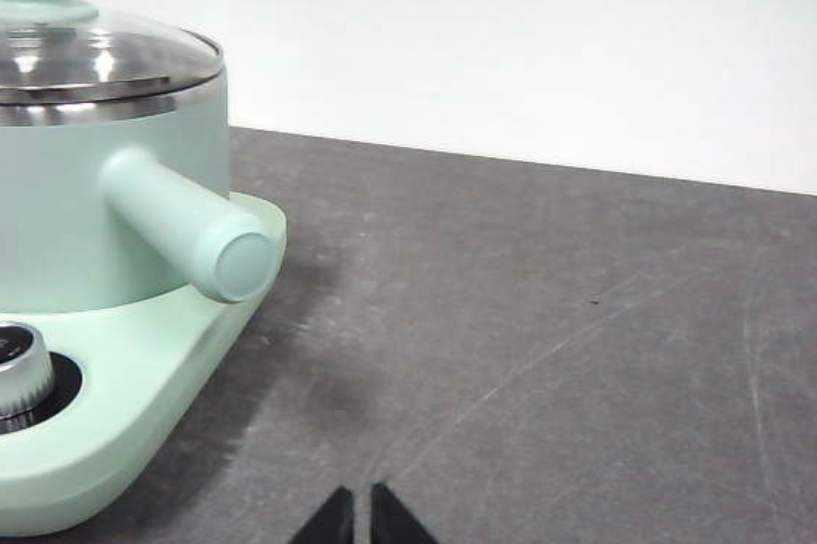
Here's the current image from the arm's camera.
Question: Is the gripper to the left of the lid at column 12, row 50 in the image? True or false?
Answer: false

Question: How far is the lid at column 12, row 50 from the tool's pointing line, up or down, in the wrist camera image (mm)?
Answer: 87 mm up

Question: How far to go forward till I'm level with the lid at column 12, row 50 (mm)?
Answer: 178 mm

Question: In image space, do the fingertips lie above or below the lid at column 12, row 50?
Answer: below

